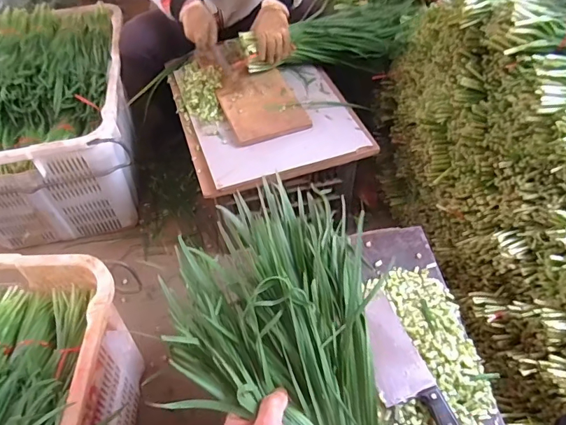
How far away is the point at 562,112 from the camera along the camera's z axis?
767 millimetres

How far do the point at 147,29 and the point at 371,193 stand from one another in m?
0.72

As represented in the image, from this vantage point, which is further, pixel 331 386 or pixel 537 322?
pixel 537 322

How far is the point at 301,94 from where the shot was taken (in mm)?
1044

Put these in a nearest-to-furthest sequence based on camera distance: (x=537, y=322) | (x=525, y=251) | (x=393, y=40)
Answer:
1. (x=537, y=322)
2. (x=525, y=251)
3. (x=393, y=40)

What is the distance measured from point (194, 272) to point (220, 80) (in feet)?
2.29

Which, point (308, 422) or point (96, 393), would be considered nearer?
point (308, 422)

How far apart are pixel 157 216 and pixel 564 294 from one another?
3.059 ft

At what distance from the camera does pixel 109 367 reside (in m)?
0.71

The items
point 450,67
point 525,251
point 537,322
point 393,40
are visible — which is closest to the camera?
point 537,322

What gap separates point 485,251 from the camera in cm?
85.5

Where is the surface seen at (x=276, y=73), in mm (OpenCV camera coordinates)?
(-19, -328, 1081)

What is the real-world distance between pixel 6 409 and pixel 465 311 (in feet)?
2.58

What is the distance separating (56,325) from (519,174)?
34.17 inches

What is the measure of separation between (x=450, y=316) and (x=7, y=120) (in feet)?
3.42

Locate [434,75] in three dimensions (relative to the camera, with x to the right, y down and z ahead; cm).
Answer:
(31.3, -28.1, 96.6)

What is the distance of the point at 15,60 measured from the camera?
1077 millimetres

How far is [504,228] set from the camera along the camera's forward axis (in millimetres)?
863

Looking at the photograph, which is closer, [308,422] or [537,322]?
[308,422]

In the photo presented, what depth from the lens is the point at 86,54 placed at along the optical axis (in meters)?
1.13

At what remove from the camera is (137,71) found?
118.3cm

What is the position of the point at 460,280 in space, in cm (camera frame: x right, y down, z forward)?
(35.7, 14.0, 91.1)

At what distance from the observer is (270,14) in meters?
1.05
